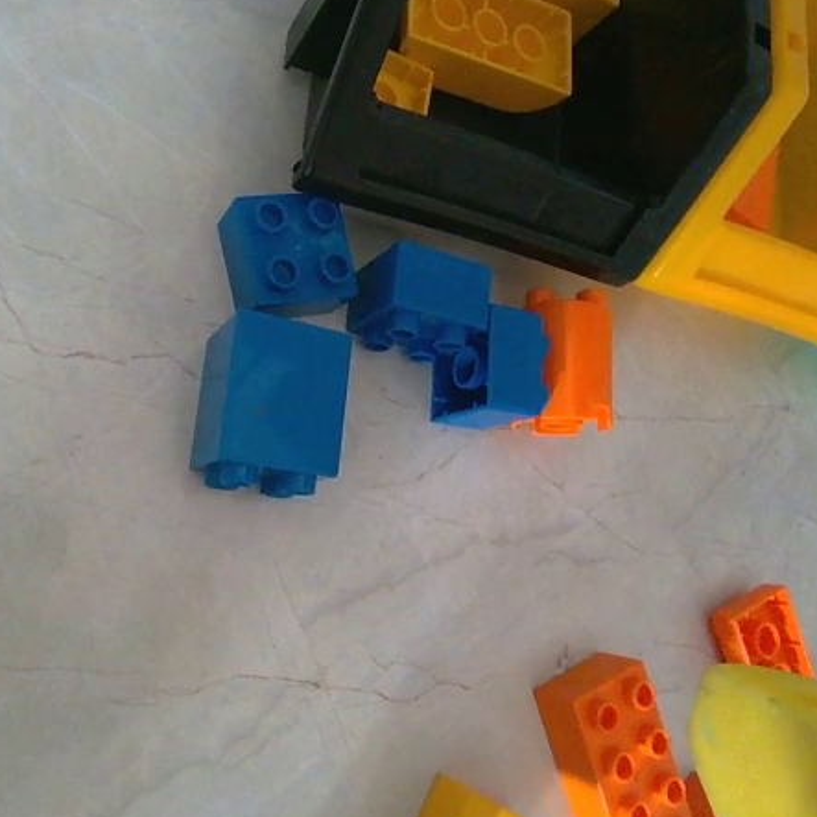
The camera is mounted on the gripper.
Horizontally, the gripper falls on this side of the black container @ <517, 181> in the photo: left
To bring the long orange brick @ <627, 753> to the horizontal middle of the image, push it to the left.
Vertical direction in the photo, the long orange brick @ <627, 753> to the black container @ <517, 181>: up.
